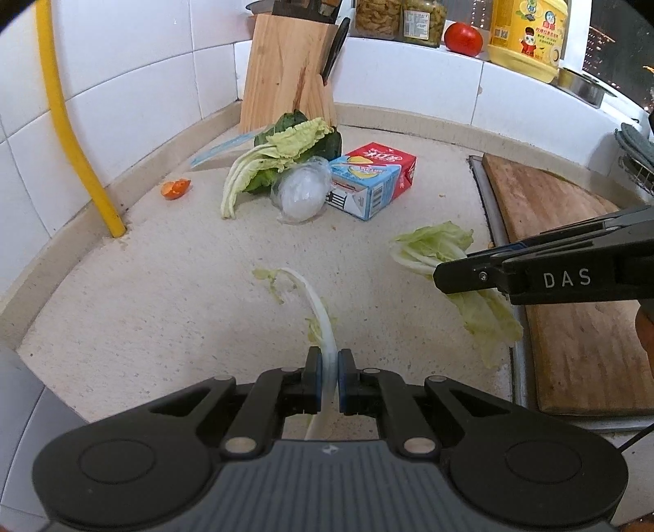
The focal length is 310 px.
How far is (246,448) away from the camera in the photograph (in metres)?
0.056

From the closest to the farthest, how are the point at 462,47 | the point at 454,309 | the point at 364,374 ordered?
the point at 364,374 → the point at 454,309 → the point at 462,47

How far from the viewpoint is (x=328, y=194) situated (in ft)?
0.935

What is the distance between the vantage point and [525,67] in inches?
12.73

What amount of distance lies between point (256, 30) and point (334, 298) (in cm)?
39.7

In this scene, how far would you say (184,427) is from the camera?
0.061 metres

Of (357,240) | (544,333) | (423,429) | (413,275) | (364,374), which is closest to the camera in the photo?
(423,429)

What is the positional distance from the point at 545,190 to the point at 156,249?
490 mm

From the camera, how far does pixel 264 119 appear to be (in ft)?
1.409

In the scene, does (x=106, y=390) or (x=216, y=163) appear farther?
(x=216, y=163)

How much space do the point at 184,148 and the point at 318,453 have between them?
0.470 meters

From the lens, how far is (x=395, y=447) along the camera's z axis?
5.8 cm

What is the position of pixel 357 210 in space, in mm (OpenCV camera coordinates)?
(31, -69, 295)

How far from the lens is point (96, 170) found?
26.6 cm

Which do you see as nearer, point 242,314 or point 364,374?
point 364,374

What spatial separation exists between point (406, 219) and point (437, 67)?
31.5cm

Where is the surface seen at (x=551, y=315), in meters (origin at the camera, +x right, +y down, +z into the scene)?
(0.178, 0.028, 0.192)

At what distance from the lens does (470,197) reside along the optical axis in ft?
1.123

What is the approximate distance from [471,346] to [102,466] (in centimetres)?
22.3

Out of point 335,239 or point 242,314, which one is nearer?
point 242,314

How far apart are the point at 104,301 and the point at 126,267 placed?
0.143 feet

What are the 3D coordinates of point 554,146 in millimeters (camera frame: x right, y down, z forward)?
(420, -245, 401)

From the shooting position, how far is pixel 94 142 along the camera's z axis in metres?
0.248
